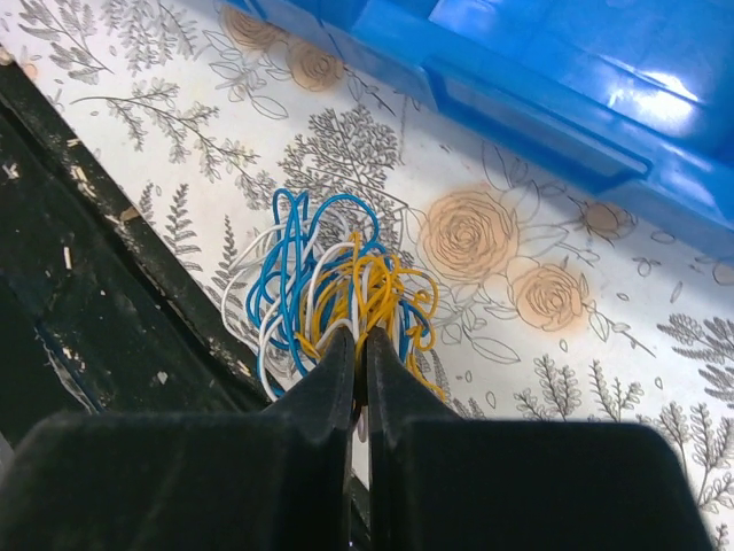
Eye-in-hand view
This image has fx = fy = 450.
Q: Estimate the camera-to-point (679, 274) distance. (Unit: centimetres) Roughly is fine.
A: Depth: 17 centimeters.
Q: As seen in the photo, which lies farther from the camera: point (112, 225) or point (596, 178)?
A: Point (112, 225) lies farther out.
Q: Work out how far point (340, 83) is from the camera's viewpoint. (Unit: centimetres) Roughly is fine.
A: Estimated at 20 centimeters.
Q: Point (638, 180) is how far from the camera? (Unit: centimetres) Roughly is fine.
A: That's 13 centimeters.
